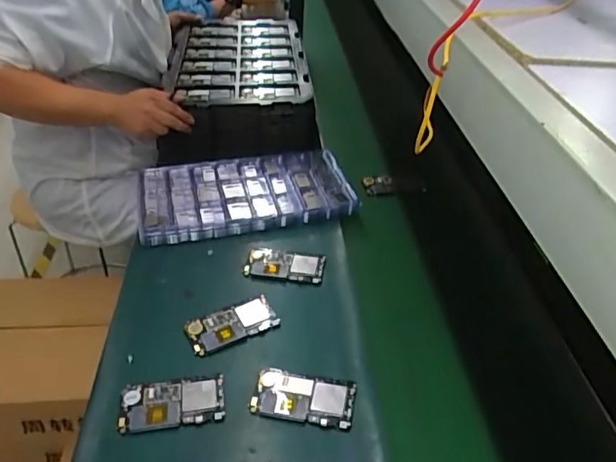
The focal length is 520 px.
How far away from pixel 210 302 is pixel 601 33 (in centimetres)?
56.4

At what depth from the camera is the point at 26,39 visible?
2.479 ft

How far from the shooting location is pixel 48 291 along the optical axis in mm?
1111

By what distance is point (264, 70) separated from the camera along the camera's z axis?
95.3cm

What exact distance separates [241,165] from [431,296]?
38.7cm

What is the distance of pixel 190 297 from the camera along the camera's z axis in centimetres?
75.1

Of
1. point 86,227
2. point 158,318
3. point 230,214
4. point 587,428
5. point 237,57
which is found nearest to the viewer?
point 587,428

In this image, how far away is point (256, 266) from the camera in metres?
0.776

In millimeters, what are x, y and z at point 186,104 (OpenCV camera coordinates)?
(-204, -213, 878)

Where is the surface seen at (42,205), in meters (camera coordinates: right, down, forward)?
(-0.529, -0.052, 1.043)

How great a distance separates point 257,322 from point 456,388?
0.268 m

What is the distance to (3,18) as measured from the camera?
2.418ft

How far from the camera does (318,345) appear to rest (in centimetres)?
68.7

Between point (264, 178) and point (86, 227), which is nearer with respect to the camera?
point (264, 178)

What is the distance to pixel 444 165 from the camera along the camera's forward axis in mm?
897

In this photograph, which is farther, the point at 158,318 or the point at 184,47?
the point at 184,47

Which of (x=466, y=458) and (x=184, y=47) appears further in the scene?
(x=184, y=47)

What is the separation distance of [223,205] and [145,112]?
20.5cm

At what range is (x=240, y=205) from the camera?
84.3 centimetres

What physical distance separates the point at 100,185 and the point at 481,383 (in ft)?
2.529

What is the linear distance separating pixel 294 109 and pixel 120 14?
0.998 feet

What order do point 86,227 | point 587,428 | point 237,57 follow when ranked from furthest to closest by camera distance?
point 86,227 → point 237,57 → point 587,428

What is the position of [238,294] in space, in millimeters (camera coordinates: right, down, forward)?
(-101, 92, 760)
